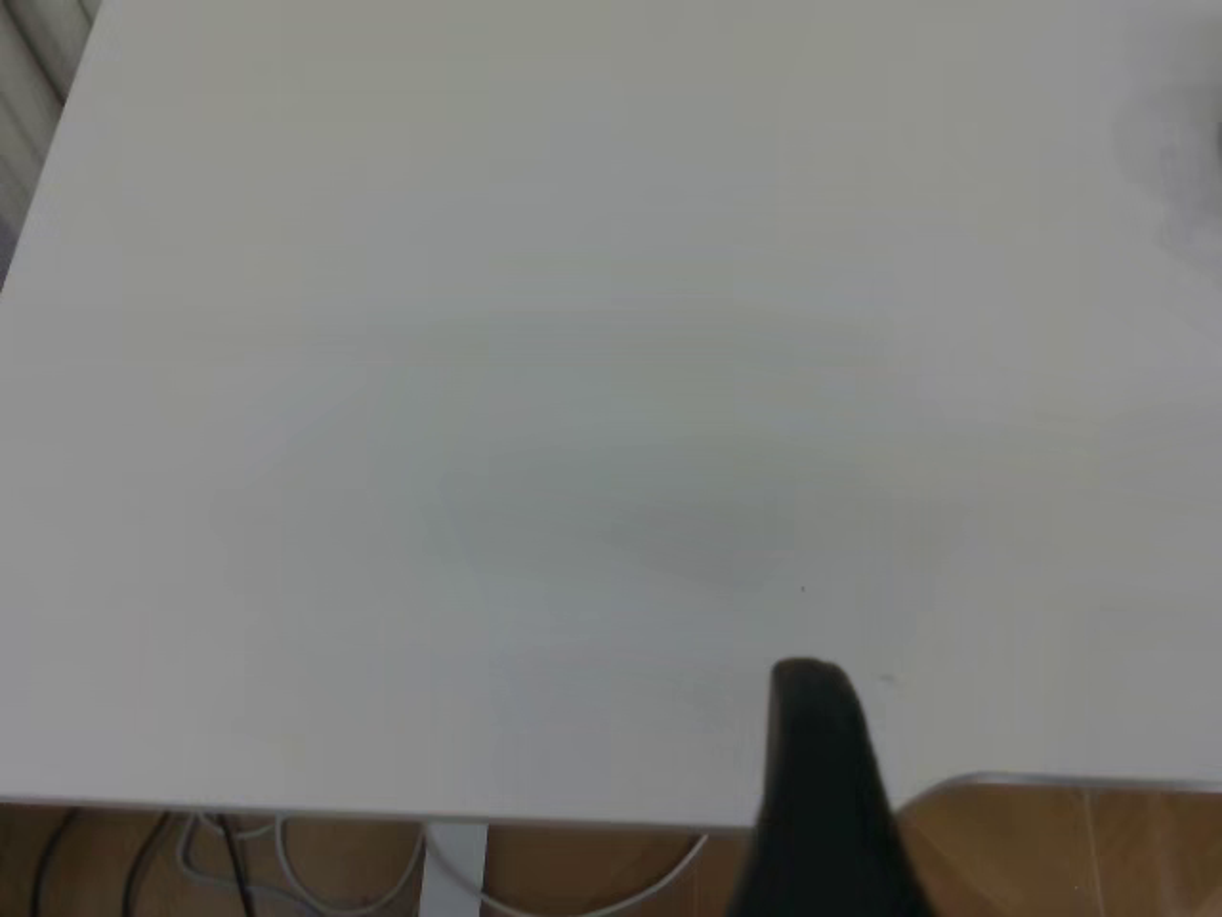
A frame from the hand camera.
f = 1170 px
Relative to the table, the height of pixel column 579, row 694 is 0 mm.
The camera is 458 mm above the table.
